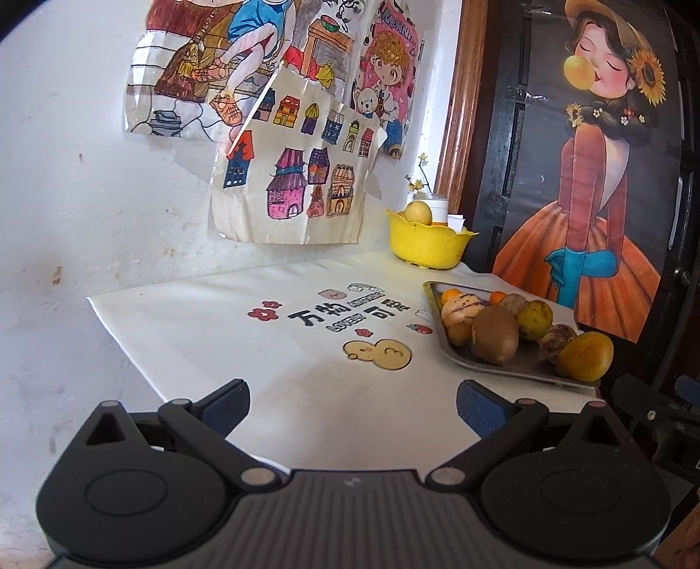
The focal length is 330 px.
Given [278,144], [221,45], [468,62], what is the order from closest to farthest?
[221,45] → [278,144] → [468,62]

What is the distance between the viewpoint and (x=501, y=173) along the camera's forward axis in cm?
89.3

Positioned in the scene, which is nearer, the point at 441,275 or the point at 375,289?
the point at 375,289

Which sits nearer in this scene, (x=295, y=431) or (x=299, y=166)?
(x=295, y=431)

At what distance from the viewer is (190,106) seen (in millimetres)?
292

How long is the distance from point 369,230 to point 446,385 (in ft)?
1.717

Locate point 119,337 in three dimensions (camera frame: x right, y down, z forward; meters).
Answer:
(-0.199, 0.030, 0.224)

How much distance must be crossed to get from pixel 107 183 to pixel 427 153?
2.468ft

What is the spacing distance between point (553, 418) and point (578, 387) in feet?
0.902

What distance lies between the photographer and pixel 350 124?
0.534 metres

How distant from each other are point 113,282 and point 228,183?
0.195 meters

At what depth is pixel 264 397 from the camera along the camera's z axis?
0.208m

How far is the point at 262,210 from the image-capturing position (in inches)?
17.53

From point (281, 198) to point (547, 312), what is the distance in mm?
419

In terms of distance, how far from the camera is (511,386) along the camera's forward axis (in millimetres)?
275

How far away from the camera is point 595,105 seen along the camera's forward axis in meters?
0.672

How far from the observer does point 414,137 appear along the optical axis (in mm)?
759

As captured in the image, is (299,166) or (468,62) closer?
(299,166)

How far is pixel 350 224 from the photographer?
2.128ft

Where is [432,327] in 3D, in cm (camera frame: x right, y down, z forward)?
(9.9, 3.1, 39.0)

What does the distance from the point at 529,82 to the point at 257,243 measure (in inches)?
39.32

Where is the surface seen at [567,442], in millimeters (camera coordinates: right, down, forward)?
(54, 36, 63)

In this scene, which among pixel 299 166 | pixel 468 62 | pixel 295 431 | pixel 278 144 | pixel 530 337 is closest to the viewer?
pixel 295 431
